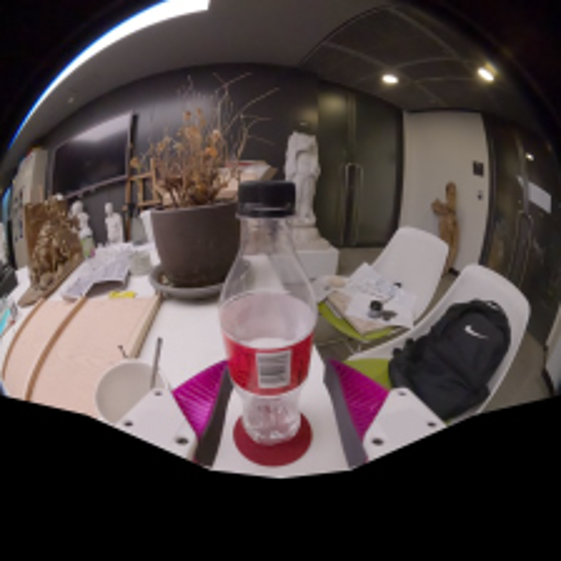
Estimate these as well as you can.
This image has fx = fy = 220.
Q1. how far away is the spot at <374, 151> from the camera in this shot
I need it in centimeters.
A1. 274.3

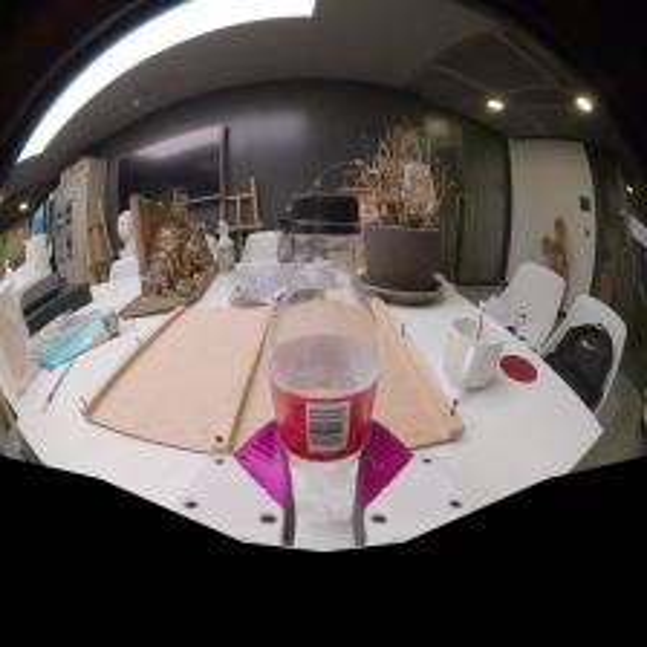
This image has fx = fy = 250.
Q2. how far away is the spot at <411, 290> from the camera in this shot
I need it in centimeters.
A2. 65.1

